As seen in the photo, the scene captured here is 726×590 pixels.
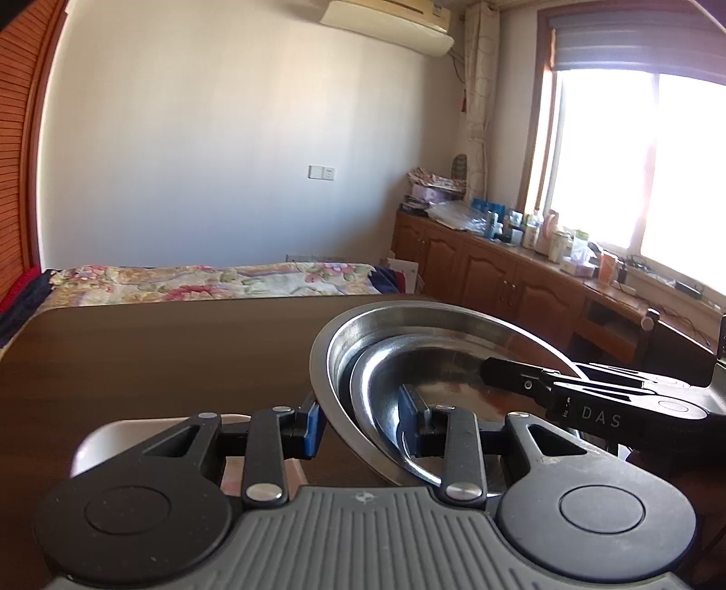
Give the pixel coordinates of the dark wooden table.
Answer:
(159, 354)

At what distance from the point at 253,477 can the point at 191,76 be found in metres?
2.248

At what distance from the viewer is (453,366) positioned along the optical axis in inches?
8.23

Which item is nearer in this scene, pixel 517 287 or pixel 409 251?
pixel 517 287

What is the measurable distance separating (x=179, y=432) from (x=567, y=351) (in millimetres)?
1448

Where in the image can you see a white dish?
[114, 436]

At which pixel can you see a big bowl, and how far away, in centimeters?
[436, 325], 22.0 centimeters

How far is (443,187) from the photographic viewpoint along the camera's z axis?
6.867ft

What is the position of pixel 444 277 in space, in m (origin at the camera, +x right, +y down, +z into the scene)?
(0.465, -0.228, 1.956)

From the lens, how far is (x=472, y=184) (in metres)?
2.054

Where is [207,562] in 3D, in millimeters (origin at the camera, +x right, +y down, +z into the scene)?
(-26, 40, 40)

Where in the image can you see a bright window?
[635,173]

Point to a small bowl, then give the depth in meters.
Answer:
[414,367], 0.201 meters

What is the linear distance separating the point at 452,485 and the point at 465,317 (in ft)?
0.554

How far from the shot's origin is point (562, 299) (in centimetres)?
123.1

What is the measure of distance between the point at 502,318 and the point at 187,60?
232.2 centimetres

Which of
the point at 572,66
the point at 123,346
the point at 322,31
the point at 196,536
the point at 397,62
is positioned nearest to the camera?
the point at 196,536

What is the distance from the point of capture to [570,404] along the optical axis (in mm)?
154

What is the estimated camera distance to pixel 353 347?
0.614ft

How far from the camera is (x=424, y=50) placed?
1818 millimetres

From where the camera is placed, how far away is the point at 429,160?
2.315 metres

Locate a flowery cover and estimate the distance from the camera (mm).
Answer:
(204, 282), 1207 mm

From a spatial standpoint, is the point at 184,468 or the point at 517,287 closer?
the point at 184,468
